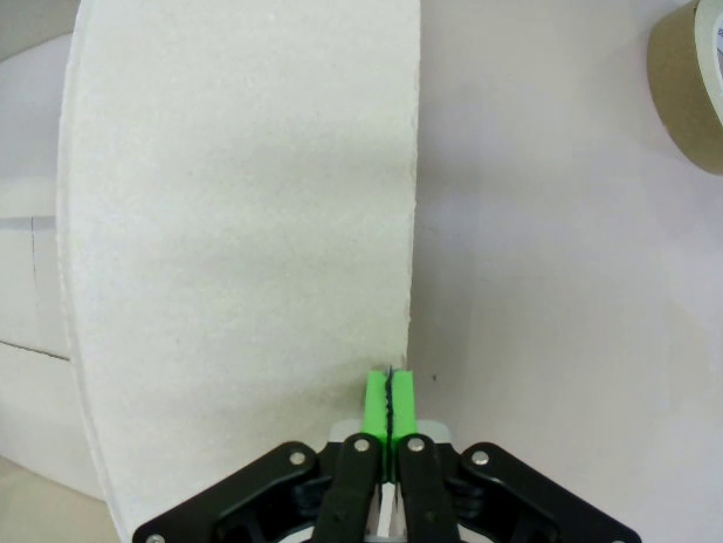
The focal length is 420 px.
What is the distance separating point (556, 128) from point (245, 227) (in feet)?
0.54

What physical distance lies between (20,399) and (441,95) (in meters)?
0.37

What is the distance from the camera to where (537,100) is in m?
0.19

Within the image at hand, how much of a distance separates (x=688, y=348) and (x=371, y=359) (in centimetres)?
21.7

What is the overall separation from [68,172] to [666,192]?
11.12 inches

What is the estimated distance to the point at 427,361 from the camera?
21.6 centimetres

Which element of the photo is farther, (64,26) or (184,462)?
(64,26)

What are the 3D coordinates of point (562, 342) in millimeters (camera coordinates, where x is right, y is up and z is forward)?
(111, -39, 209)

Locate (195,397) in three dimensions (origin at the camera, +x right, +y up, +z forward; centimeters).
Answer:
(-5.5, -4.2, 12.8)

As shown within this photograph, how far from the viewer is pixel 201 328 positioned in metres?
0.12

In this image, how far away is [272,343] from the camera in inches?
5.10

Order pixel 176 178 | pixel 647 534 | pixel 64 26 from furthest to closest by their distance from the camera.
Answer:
pixel 647 534
pixel 64 26
pixel 176 178

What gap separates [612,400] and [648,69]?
0.20 meters

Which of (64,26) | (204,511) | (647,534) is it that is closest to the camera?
(204,511)

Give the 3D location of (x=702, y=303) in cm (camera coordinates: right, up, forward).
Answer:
(21.5, -1.9, 20.0)

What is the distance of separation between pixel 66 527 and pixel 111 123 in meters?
0.29

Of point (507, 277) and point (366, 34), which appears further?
point (507, 277)

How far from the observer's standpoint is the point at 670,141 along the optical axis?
0.613ft

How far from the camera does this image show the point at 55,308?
224mm

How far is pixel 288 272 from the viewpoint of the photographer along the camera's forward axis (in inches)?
5.01

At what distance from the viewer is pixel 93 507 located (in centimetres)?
23.9

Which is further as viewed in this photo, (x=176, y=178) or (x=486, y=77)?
(x=486, y=77)

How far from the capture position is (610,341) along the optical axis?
8.17 inches
